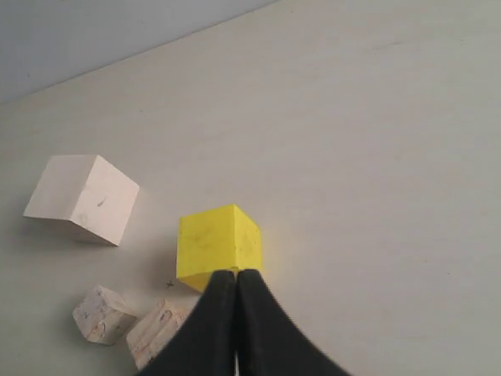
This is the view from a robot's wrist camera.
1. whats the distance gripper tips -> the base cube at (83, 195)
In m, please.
0.350 m
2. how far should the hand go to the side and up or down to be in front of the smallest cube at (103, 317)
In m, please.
left: 0.122 m, down: 0.188 m
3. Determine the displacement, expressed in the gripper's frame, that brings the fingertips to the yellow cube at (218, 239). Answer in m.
left: 0.010 m, down: 0.096 m, forward: 0.221 m
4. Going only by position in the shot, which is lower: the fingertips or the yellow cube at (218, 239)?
the fingertips
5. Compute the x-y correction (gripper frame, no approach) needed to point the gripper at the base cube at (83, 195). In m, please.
left: 0.151 m, down: 0.087 m
